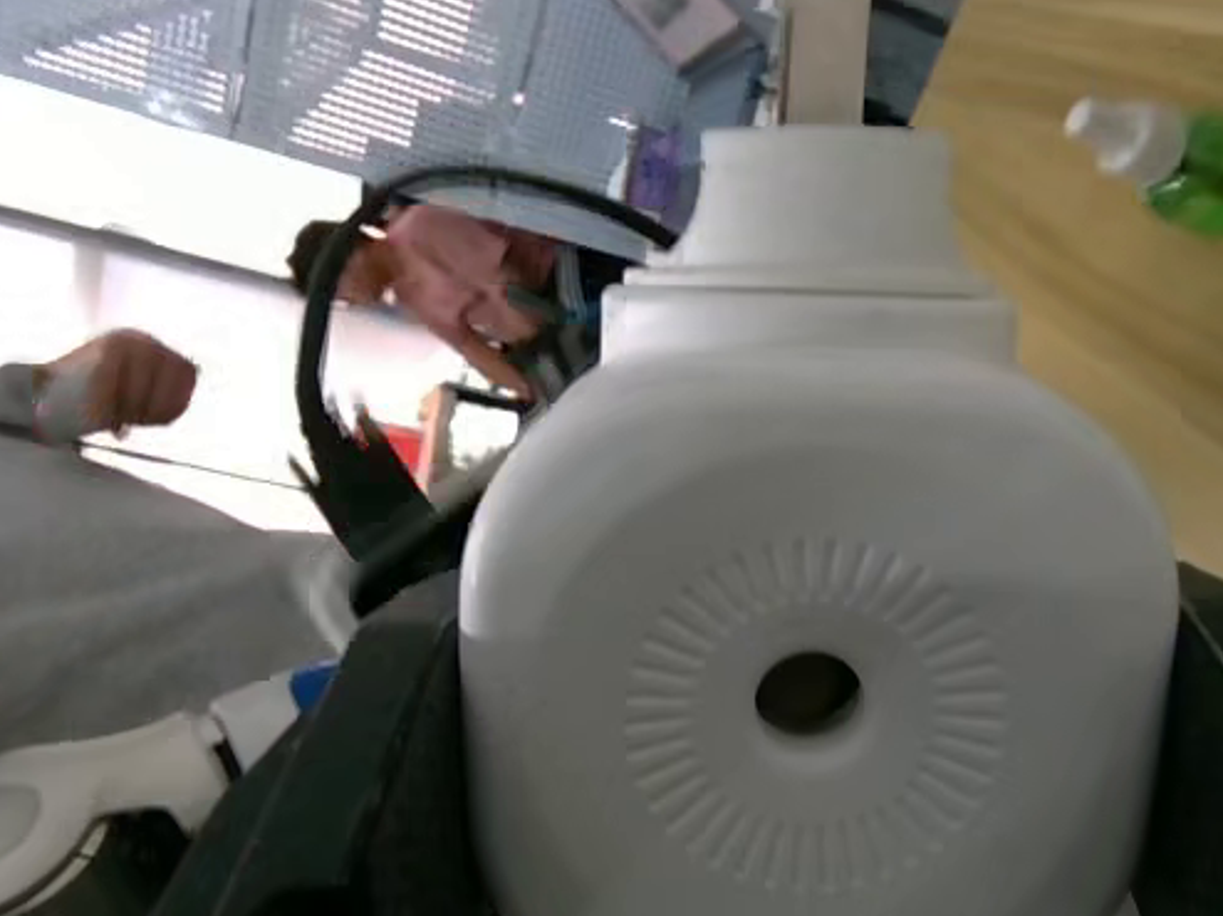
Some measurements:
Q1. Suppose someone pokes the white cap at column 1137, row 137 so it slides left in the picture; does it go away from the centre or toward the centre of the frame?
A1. toward the centre

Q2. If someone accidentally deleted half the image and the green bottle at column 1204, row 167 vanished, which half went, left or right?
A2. right

